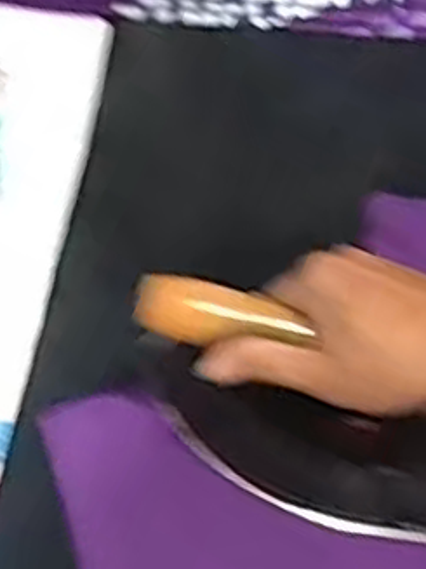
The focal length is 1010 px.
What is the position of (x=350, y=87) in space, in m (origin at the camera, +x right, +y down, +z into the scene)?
(0.102, -0.146, 0.737)

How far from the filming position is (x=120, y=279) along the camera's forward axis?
0.653m

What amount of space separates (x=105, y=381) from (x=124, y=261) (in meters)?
0.076

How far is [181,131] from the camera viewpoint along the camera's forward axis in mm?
698

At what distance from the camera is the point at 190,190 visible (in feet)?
2.249

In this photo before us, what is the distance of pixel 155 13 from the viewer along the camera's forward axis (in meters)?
0.783

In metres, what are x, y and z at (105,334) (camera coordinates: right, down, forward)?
(-0.067, 0.030, 0.641)

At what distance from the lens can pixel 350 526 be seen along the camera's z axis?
60.4 cm

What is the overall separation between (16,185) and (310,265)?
266mm

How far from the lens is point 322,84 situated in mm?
737

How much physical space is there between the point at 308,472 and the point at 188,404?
81 mm

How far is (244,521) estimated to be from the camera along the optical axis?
23.63 inches

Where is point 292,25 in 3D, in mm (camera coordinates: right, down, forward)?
(64, -205, 783)

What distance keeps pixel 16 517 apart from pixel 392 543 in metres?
0.218

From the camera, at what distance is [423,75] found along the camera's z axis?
0.737 metres

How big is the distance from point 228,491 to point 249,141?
243 mm

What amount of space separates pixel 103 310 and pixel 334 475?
172 mm

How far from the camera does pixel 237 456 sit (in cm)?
61.6
